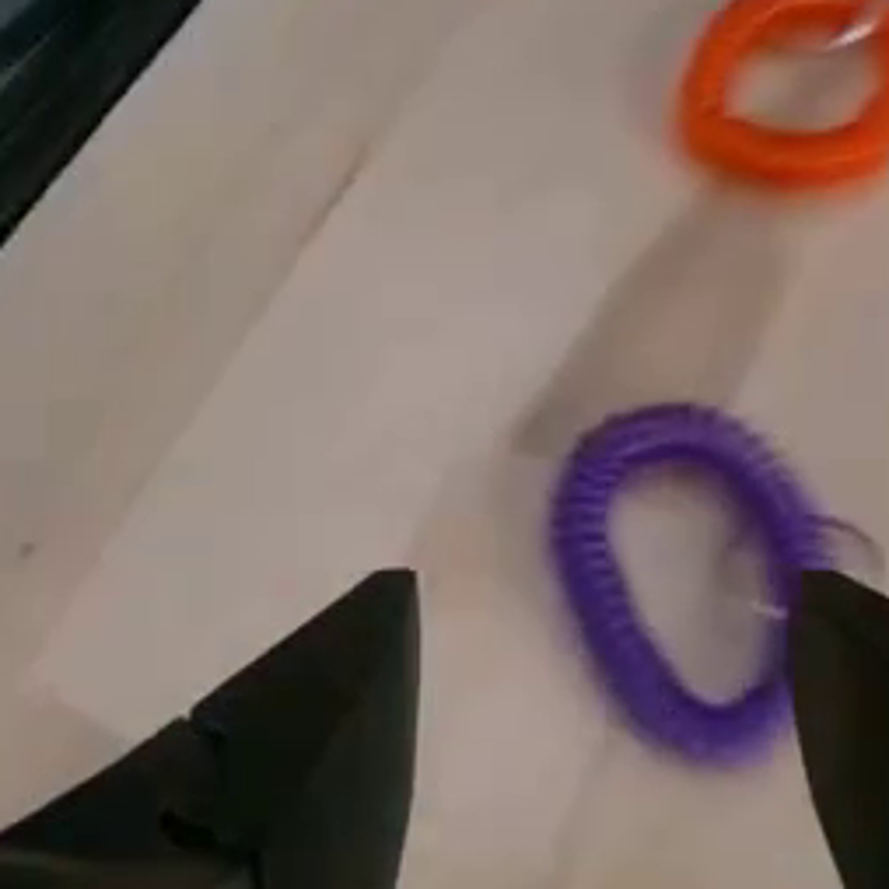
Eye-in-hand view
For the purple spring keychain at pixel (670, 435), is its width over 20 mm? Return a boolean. True
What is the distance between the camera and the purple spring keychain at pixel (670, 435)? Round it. 0.19 m
